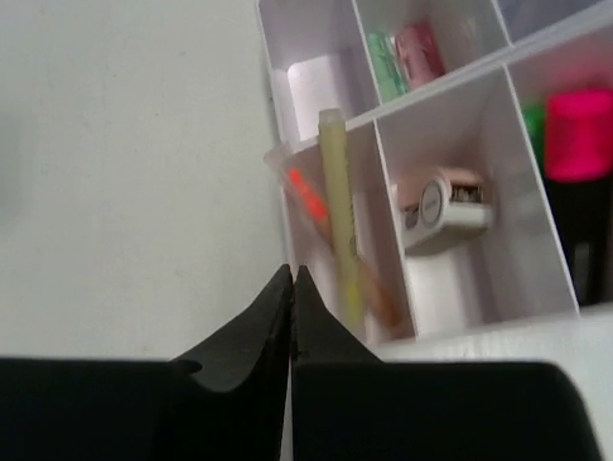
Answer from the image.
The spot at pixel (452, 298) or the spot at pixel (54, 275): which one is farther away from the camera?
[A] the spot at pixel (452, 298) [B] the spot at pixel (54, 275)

B

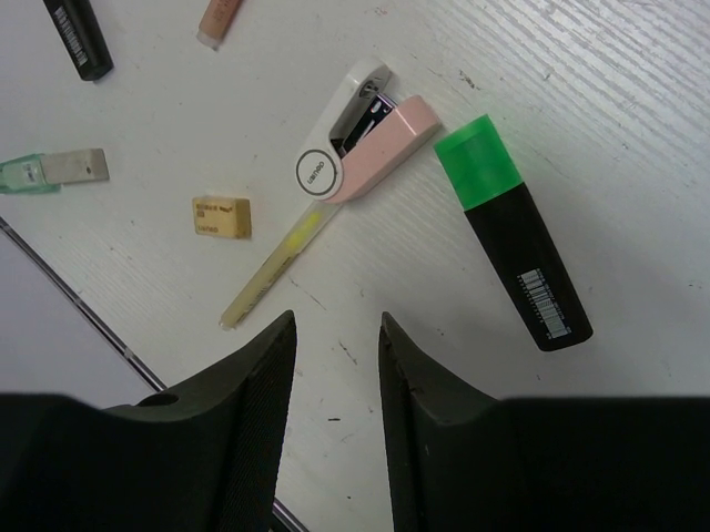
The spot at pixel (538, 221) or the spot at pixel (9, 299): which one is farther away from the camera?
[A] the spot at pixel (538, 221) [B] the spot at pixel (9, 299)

B

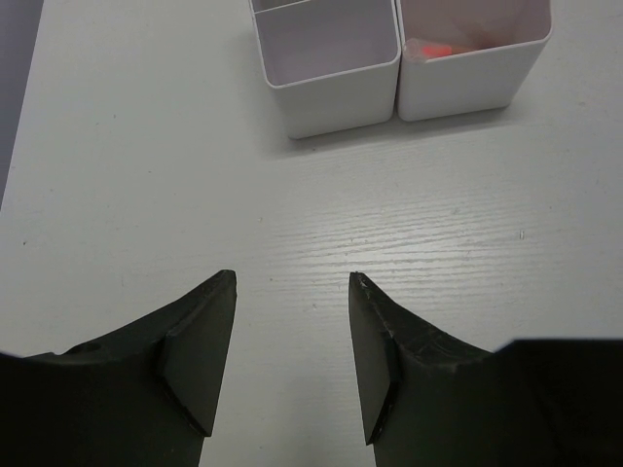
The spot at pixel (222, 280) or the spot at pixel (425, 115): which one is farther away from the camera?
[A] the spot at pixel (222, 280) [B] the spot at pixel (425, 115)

B

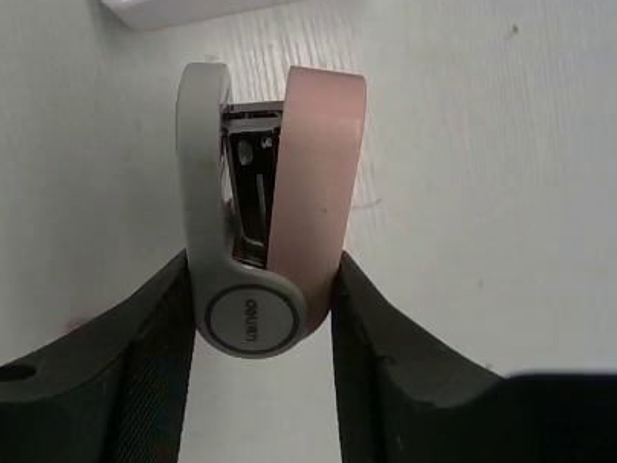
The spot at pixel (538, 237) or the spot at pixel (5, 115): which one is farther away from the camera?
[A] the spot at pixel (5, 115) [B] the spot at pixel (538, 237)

B

